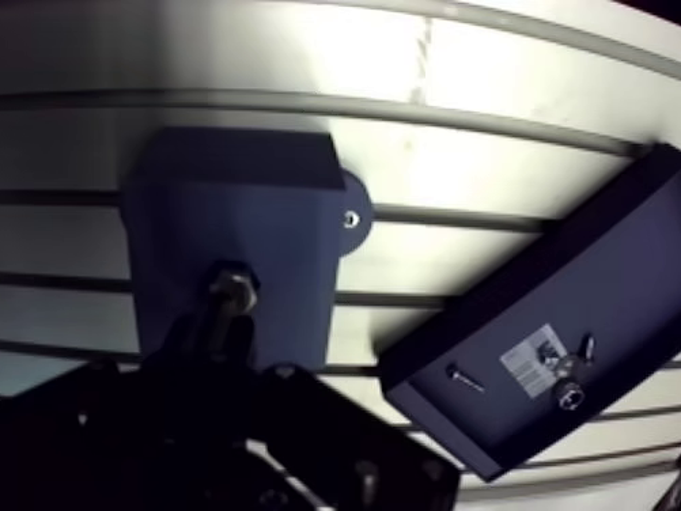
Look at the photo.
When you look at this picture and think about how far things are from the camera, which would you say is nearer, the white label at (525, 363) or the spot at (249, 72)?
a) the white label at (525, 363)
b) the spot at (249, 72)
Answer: b)
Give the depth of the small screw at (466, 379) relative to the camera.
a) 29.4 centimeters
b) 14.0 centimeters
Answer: a)
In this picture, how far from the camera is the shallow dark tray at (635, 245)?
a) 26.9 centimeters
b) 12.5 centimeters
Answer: a)
